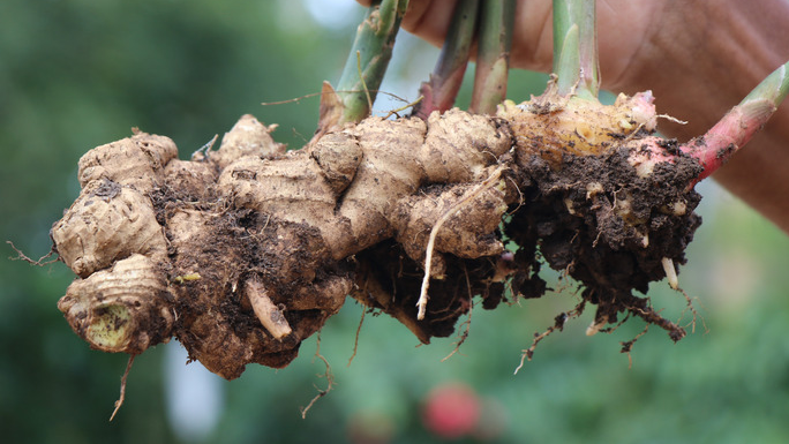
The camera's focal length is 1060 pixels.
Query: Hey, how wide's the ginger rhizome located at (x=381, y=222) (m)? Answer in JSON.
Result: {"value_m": 0.066}
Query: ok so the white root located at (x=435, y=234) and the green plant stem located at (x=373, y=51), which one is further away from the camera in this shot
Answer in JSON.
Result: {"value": "green plant stem"}
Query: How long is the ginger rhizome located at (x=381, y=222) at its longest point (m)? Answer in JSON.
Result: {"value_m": 0.233}
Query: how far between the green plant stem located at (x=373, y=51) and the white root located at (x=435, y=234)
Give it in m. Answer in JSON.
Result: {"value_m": 0.085}
